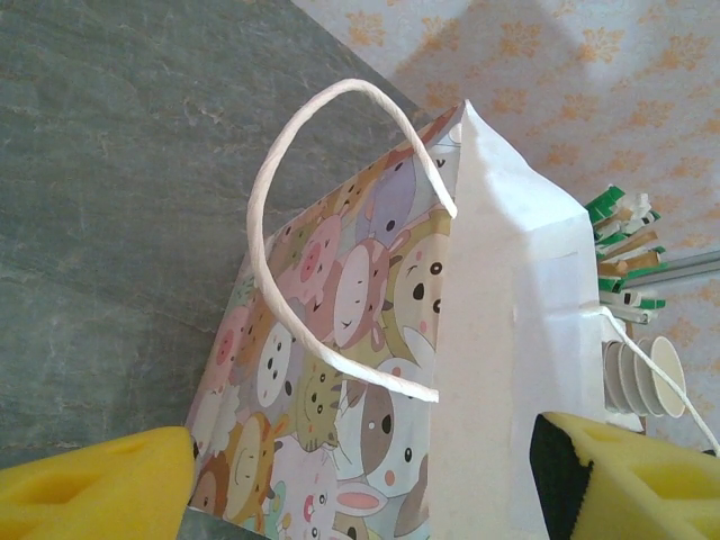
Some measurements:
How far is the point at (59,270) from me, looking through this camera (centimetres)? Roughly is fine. 32 cm
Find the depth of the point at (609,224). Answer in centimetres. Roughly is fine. 42 cm
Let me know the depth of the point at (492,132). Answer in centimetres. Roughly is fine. 22 cm
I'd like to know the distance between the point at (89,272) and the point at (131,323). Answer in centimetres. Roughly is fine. 5 cm
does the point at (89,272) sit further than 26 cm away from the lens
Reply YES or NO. YES
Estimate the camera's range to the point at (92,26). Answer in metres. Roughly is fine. 0.38 m
